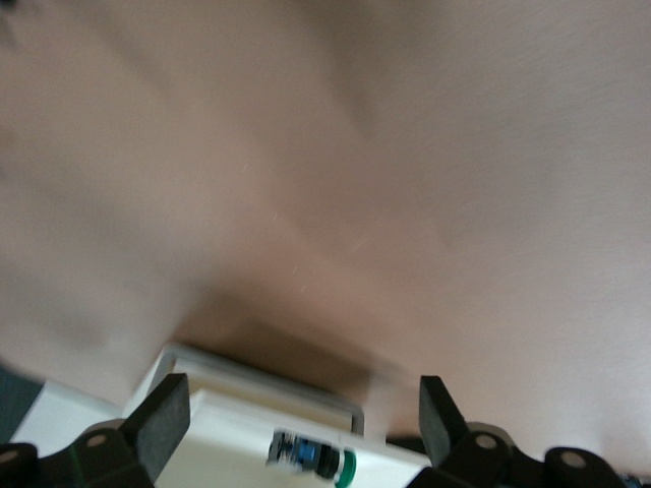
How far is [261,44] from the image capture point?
0.174 metres

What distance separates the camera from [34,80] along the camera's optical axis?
0.681ft

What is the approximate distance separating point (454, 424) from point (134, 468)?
0.086 meters

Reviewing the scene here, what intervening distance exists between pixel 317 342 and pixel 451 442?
292 mm

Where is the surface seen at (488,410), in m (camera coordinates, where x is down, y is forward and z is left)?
(0.194, 0.469, -0.192)

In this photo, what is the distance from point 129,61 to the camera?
0.190 m

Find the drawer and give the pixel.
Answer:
(234, 416)

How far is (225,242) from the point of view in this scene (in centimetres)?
29.3

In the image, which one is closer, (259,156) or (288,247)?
(259,156)

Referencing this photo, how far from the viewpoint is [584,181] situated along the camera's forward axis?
20.2 centimetres

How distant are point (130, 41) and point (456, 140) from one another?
0.162m

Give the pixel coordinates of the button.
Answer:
(310, 458)

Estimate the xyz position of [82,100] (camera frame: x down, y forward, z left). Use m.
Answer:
(-0.081, 0.212, 0.133)

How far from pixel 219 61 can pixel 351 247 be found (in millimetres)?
142

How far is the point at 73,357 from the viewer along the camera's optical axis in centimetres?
56.5

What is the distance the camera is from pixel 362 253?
27.7 centimetres

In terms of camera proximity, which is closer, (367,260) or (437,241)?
(437,241)

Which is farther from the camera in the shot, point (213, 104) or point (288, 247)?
point (288, 247)

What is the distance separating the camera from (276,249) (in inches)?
11.41
